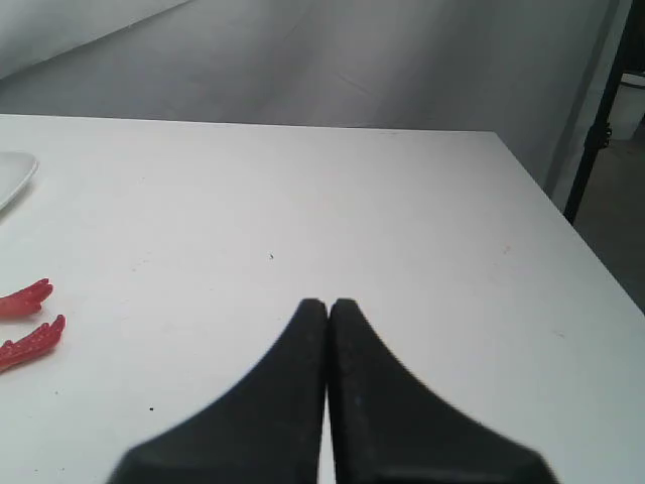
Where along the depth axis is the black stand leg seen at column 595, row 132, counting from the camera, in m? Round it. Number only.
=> 0.91
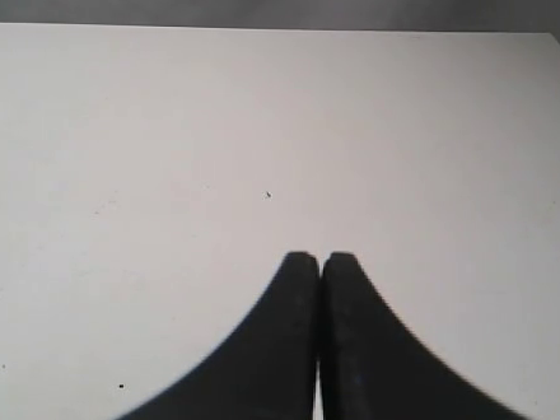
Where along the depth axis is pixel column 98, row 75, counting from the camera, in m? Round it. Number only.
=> 0.58
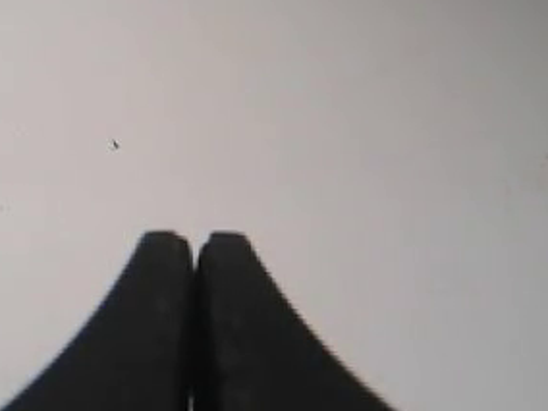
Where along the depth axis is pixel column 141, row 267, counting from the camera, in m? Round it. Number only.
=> 0.11
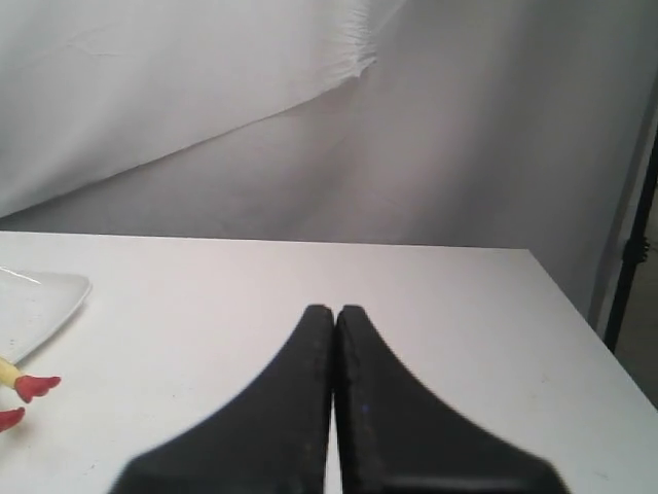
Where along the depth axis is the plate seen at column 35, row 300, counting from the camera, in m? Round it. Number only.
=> 0.54
